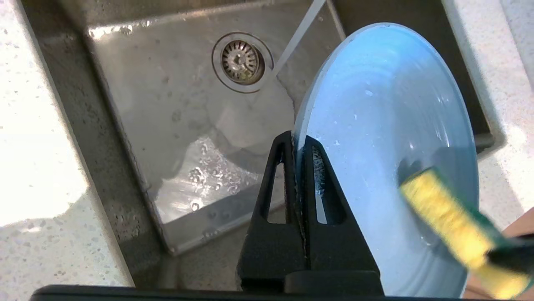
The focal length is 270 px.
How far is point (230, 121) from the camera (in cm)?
46.8
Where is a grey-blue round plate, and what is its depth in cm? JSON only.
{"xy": [382, 112], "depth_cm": 18.9}
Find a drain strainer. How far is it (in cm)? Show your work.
Location: (242, 57)
Endpoints: (215, 45), (263, 75)
Span in the image = √((263 - 215)² + (75 - 45)²) = 57 px
True span ≈ 10.0 cm
Depth = focal length · true span / span in the image = 270 · 10.0 / 57 = 47.4 cm
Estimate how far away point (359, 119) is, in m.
0.177
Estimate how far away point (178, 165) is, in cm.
42.6
